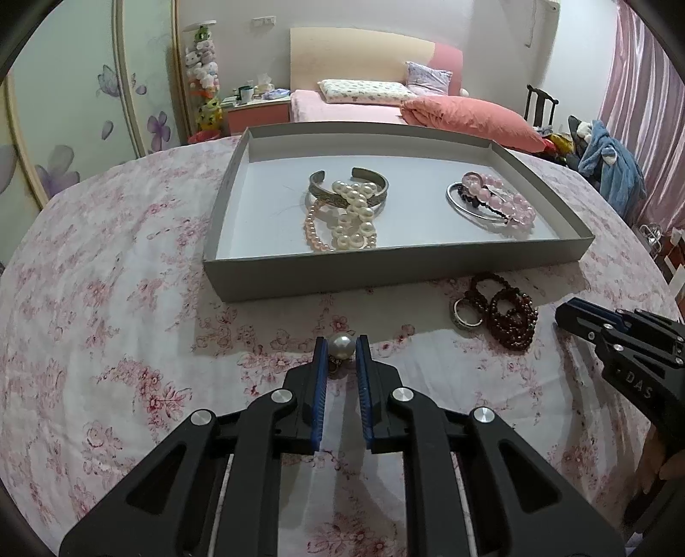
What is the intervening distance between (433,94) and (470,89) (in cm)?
67.7

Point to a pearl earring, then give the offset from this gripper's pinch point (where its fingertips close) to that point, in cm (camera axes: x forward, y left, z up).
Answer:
[341,345], offset (-1.0, 0.0, 0.4)

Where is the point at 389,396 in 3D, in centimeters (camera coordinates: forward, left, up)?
(7.4, -1.5, -3.6)

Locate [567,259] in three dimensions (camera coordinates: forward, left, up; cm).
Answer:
(18.1, -21.2, 1.8)

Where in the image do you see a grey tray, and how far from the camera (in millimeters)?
(385, 274), 146 millimeters

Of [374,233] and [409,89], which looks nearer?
[374,233]

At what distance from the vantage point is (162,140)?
4.140 feet

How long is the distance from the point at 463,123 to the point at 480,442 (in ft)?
4.135

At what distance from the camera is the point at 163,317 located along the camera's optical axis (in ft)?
0.433

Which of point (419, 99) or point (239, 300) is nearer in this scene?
point (239, 300)

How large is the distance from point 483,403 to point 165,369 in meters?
0.168

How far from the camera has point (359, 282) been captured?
5.80 inches

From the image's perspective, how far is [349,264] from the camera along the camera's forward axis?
133 millimetres

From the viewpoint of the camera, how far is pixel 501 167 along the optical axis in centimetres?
28.5

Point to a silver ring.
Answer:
(465, 315)

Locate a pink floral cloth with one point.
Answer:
(107, 343)

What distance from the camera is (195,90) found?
1337 mm

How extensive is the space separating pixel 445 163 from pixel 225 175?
0.246 meters

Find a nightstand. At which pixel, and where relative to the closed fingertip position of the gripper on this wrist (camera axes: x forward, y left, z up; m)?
(257, 112), offset (1.364, 0.580, 1.181)

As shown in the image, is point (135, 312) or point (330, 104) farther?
point (330, 104)

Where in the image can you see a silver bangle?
[461,207]

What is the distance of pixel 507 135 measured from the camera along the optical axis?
3.169 feet

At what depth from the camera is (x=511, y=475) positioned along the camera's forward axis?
0.143 ft
